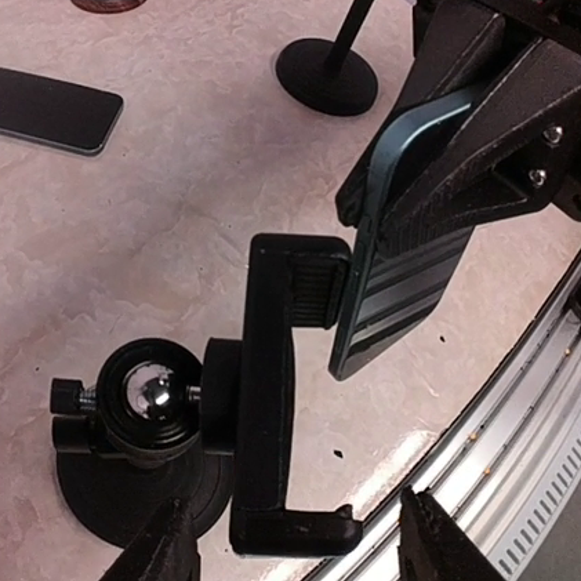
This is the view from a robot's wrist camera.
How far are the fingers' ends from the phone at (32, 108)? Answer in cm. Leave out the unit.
40.3
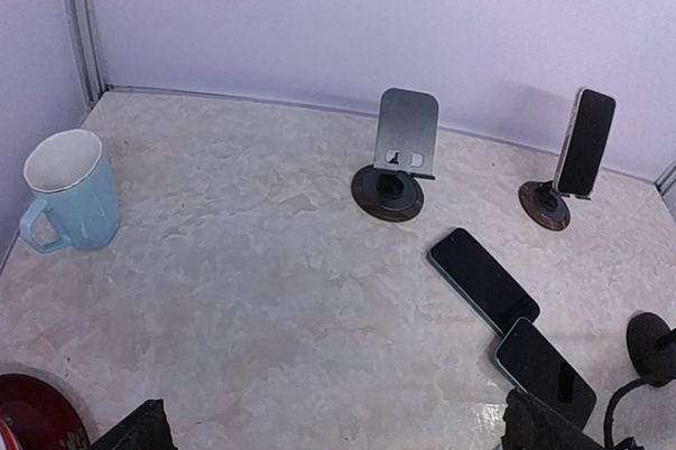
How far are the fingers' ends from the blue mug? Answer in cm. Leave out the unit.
38.5
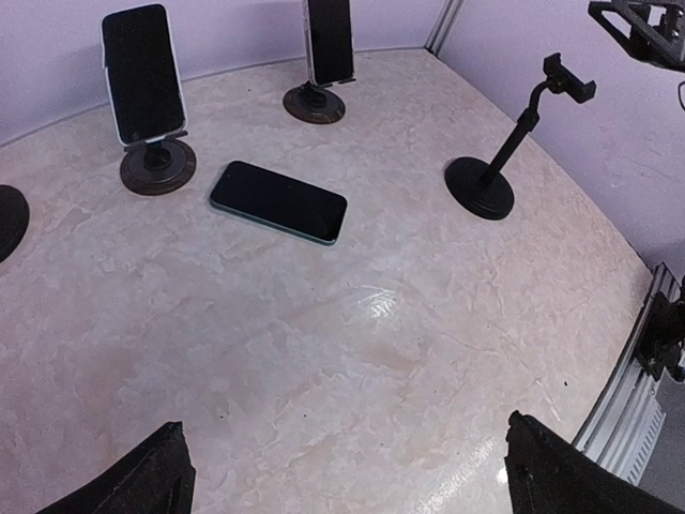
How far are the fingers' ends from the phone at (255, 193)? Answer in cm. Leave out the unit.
34.9
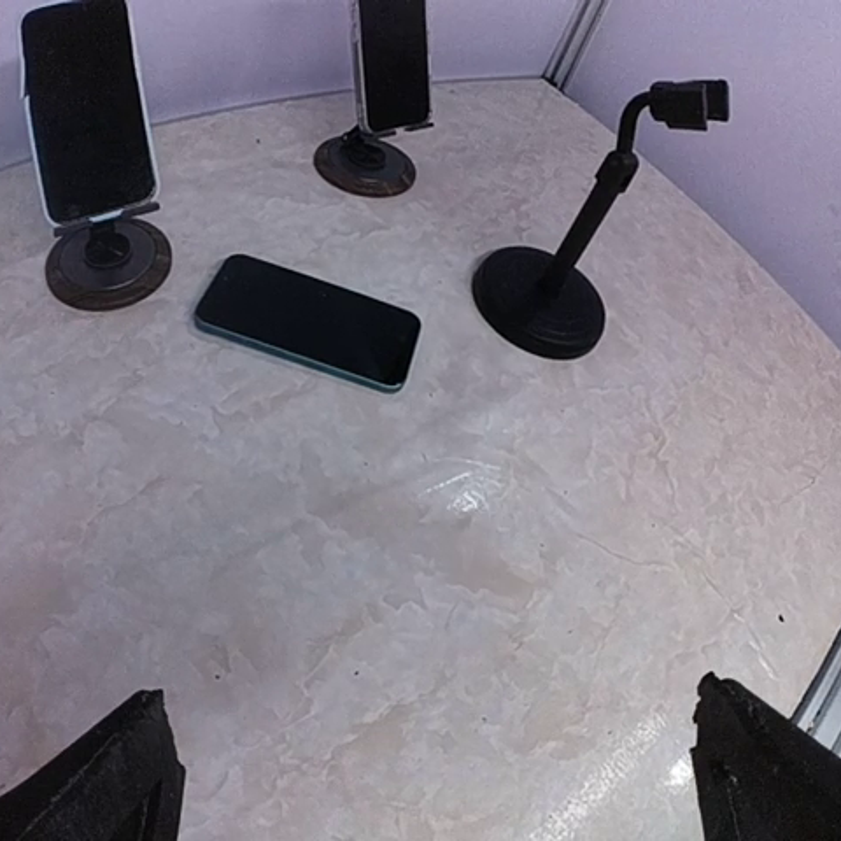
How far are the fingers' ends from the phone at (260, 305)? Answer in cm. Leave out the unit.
34.8
